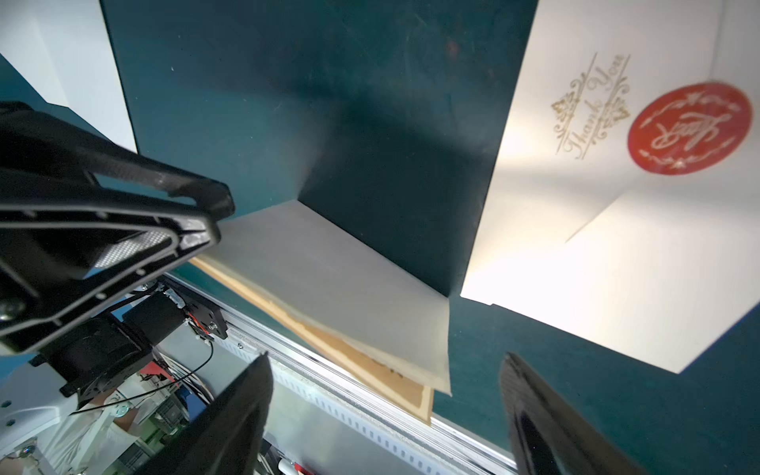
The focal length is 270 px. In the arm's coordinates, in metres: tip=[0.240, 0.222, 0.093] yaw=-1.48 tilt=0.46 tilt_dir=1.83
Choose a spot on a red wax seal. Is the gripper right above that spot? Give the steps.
Red wax seal: at (690, 129)
Spot straight below the gripper: (445, 241)
Gap right in the picture ≈ 0.079 m
Gap up in the picture ≈ 0.071 m
Picture right, in the arm's axes = (cos(yaw), sin(yaw)) = (cos(-1.48), sin(-1.48)) = (0.091, -0.996)
Picture up, in the arm's axes = (-sin(yaw), cos(yaw)) = (0.996, 0.091)
Move = gap right · picture right + gap up · picture up = 0.079 · (0.091, -0.996) + 0.071 · (0.996, 0.091) = (0.078, -0.072) m
Target = tip + move = (0.240, 0.222) + (0.078, -0.072) = (0.318, 0.150) m
Distance to move = √(0.078² + (-0.072)²) = 0.106 m
Lined up (within 0.02 m)? 0.106 ≥ 0.02, so no
